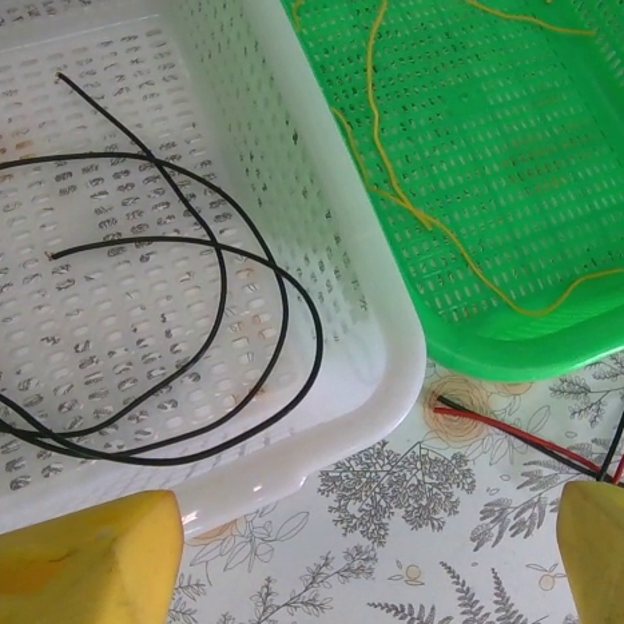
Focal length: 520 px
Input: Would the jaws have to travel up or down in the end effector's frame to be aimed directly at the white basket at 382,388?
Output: down
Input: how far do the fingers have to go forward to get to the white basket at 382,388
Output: 9.4 cm
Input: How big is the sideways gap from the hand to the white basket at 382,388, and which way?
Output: 0.6 cm right
